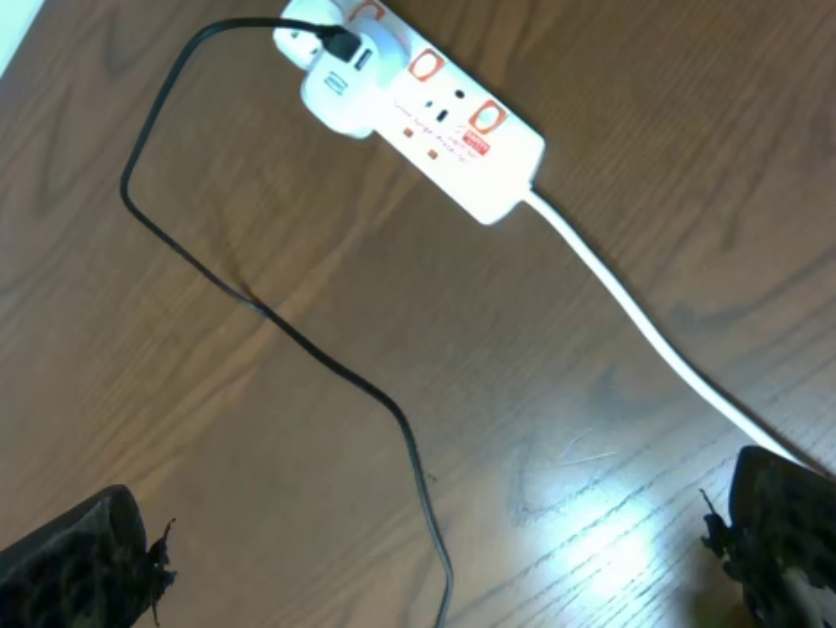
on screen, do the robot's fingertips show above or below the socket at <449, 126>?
The robot's fingertips appear below the socket at <449, 126> in the frame.

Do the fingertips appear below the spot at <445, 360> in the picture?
Yes.

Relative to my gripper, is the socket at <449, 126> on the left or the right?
Should be right.

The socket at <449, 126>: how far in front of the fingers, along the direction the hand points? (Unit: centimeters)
Something like 31.7 cm.

